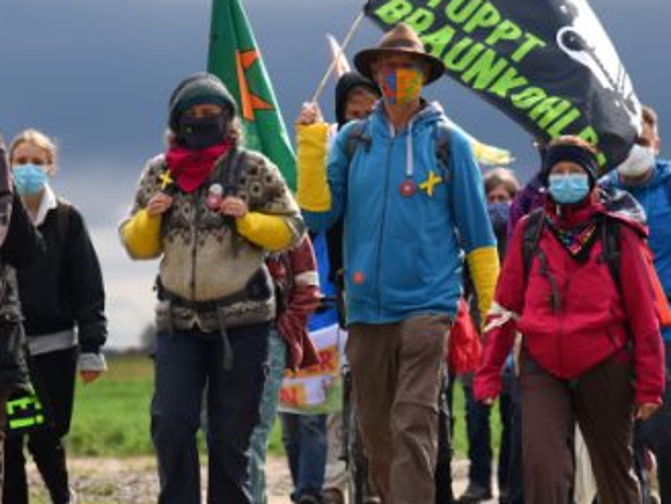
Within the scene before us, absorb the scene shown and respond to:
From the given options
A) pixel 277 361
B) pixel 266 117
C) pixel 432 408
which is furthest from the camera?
pixel 266 117

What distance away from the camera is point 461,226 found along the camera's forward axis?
35.8 feet

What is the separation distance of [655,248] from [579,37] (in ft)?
6.72

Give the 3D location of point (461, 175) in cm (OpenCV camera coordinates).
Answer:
(59, -36, 1087)

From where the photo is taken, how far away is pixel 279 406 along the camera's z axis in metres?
15.4

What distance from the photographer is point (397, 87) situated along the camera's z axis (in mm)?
10927

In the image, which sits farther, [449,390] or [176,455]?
[449,390]

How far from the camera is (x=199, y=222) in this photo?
36.1 feet

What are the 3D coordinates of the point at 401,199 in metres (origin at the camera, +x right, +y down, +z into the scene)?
(0.31, -0.24, 10.83)

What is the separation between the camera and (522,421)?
984 centimetres

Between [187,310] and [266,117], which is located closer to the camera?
[187,310]

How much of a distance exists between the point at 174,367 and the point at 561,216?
2.24 metres

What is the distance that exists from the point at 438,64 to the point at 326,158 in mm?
698

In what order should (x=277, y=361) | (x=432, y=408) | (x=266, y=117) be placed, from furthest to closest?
1. (x=266, y=117)
2. (x=277, y=361)
3. (x=432, y=408)

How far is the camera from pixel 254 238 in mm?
10863

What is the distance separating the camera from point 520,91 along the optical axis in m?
13.4

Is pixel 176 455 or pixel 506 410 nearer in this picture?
pixel 176 455

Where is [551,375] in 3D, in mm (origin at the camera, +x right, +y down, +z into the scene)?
(907, 520, 9816)

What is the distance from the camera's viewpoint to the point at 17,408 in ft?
40.4

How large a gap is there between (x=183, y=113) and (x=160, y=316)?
98 centimetres

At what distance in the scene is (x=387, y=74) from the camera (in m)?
10.9

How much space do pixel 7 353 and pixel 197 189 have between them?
1.59 metres

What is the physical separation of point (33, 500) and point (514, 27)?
6.11 meters
